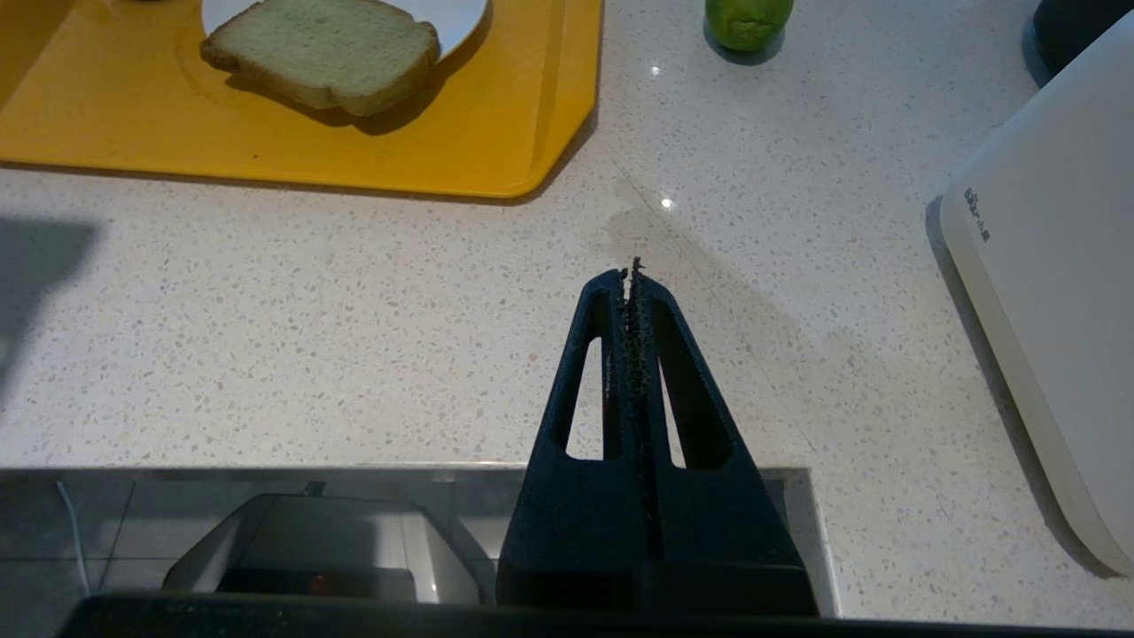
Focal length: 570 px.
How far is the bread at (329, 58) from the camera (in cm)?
37.4
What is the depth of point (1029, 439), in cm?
31.2
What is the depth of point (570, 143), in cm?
38.7
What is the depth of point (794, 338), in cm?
33.4
